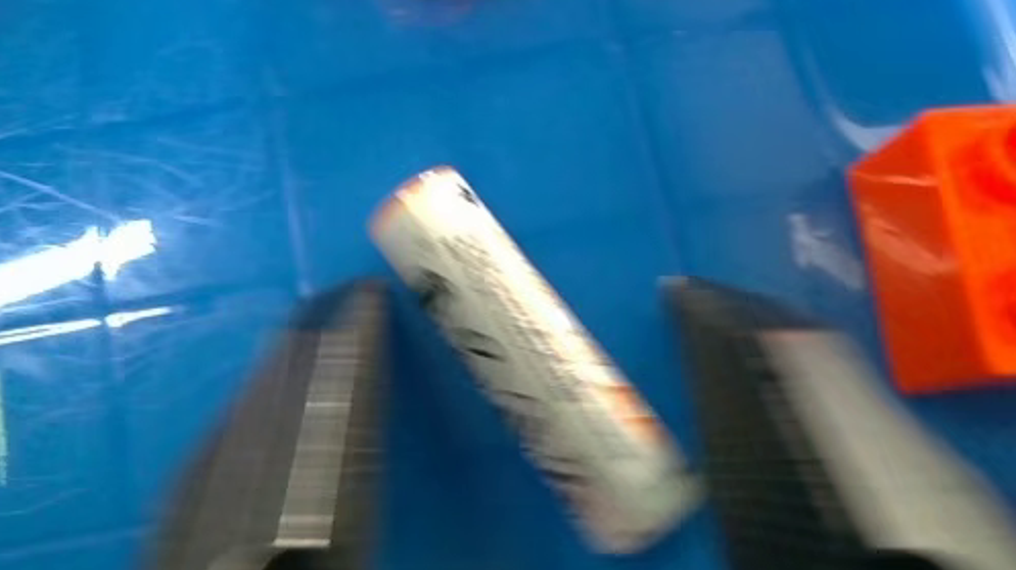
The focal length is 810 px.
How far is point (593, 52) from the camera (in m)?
0.12
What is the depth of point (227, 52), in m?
0.12
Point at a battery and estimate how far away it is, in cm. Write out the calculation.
Location: (589, 432)
Opposite edges: (409, 180), (661, 532)
Size in pixels = sqrt((661 - 409)^2 + (532 - 180)^2) = 433 px
Actual size ≈ 5.3 cm
Depth = focal length * actual size / size in pixels = 810 * 5.3 / 433 = 9.9 cm
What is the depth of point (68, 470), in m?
0.10
